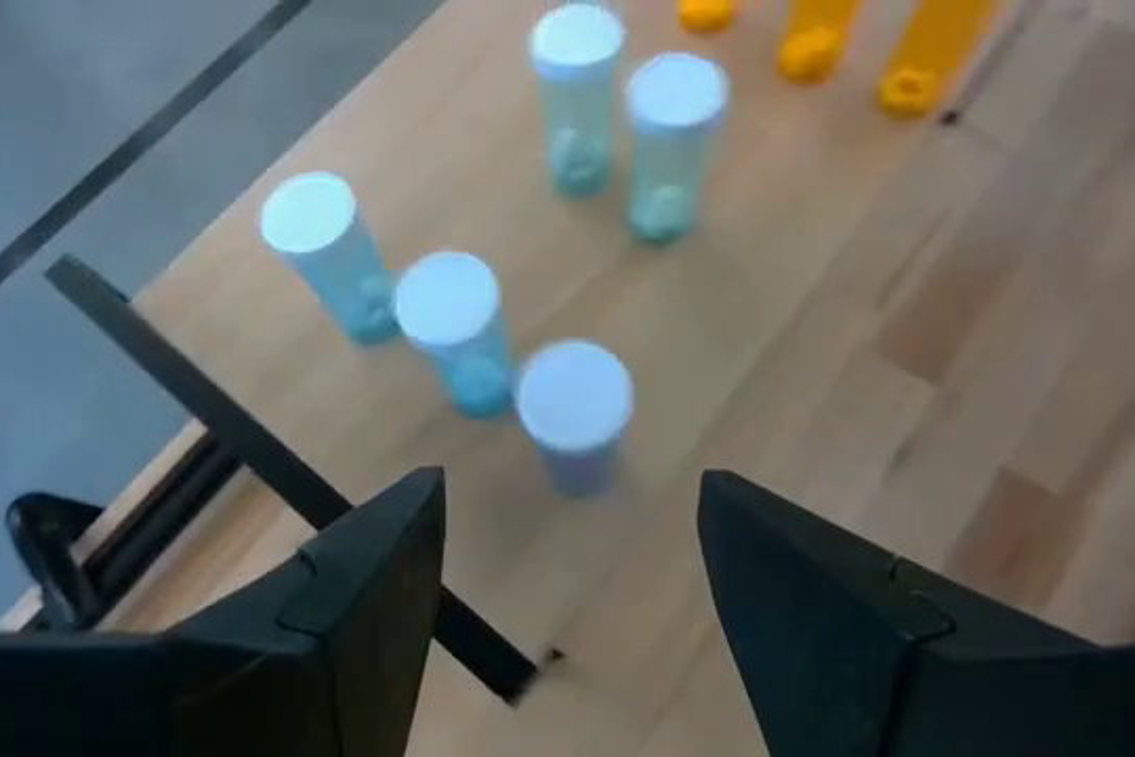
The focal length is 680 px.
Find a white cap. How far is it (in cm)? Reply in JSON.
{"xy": [572, 396], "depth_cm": 16.1}
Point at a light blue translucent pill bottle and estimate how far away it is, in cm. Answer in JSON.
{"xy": [316, 234], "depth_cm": 18.1}
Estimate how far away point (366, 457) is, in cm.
22.2
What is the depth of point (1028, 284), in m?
0.371
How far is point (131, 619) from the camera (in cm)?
35.7
